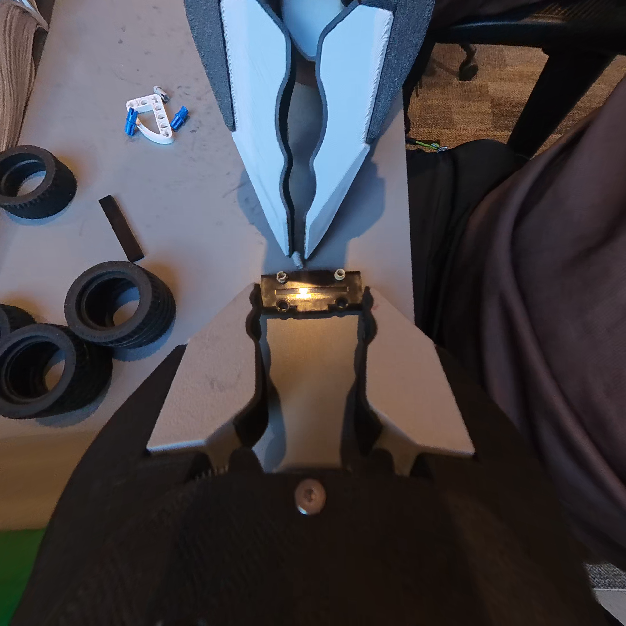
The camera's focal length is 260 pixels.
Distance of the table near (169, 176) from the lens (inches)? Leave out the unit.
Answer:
6.7
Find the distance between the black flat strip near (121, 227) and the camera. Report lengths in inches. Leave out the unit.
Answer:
6.3
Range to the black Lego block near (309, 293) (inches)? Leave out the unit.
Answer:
5.8
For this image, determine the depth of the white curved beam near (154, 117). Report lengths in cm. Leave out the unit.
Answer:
18.2
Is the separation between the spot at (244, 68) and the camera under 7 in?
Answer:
Yes.
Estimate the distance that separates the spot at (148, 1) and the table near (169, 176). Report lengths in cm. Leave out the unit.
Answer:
16.6
